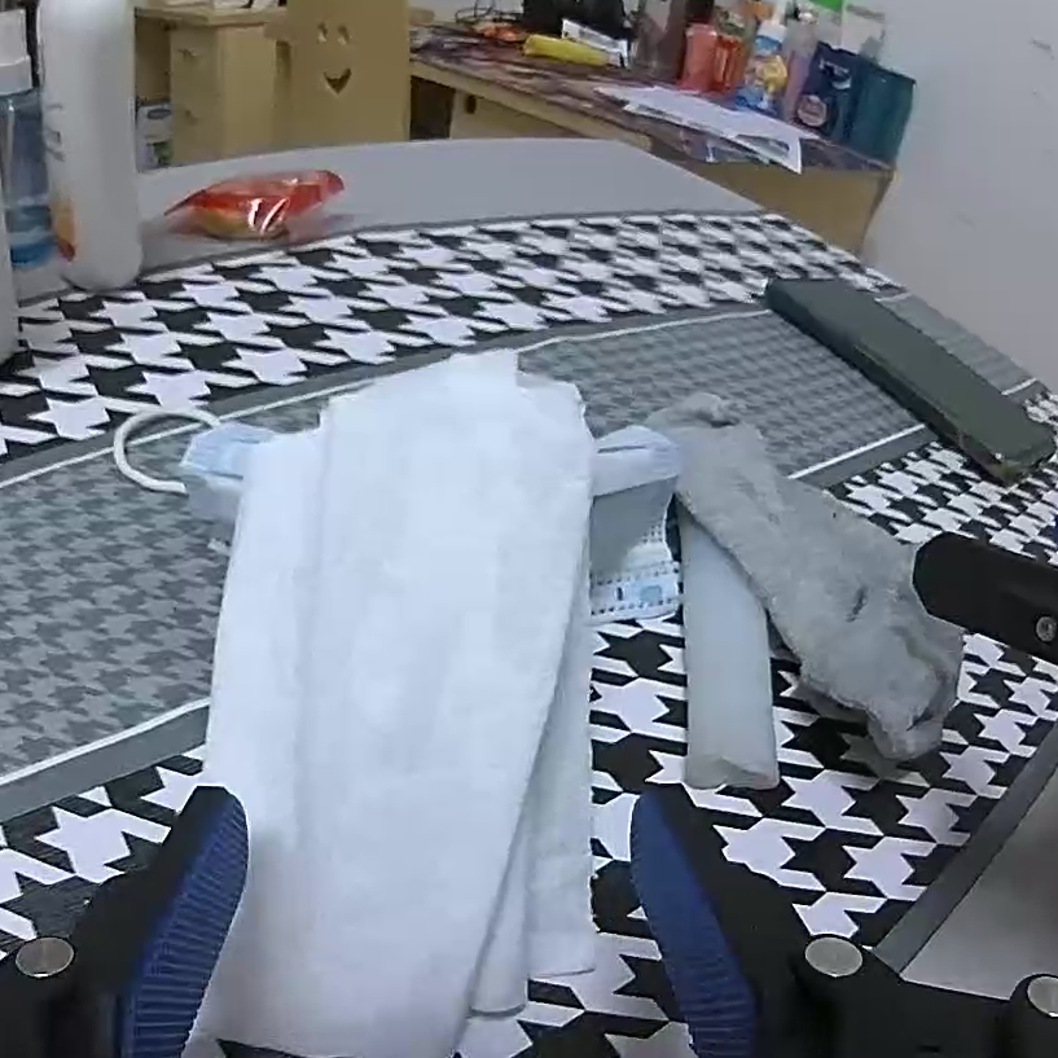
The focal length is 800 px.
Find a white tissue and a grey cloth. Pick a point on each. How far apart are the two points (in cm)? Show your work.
White tissue: pixel (404, 633), depth ≈ 13.6 cm
Grey cloth: pixel (829, 575), depth ≈ 20.5 cm
Difference in the image plane ≈ 11.6 cm
Depth difference = 20.5 - 13.6 = 6.9 cm
Straight-line distance = √(difference in the image plane² + depth difference²) = √(11.6² + 6.9²) = 13.5 cm
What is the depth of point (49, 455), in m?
0.226
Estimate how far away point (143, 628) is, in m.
0.183
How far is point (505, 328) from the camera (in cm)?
30.8
